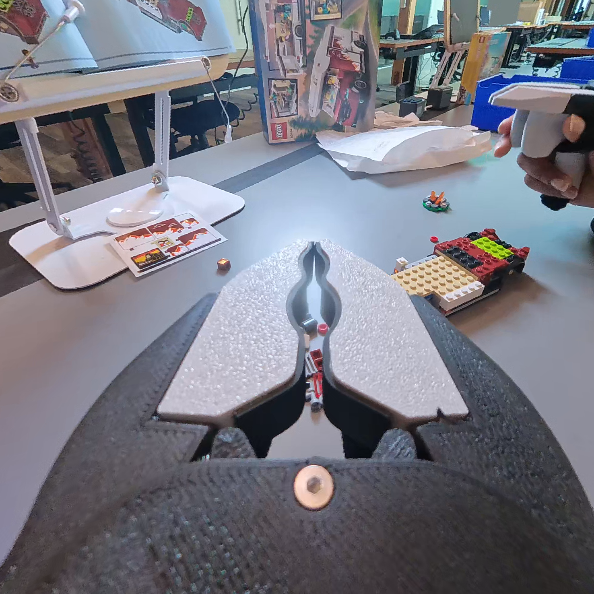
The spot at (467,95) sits 95.6 cm from the camera.
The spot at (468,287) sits 25.6 cm from the camera.
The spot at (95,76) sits 24.8 cm from the camera.
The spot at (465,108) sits 92.6 cm from the camera.
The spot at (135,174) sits 51.5 cm from the camera.
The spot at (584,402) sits 20.2 cm from the camera.
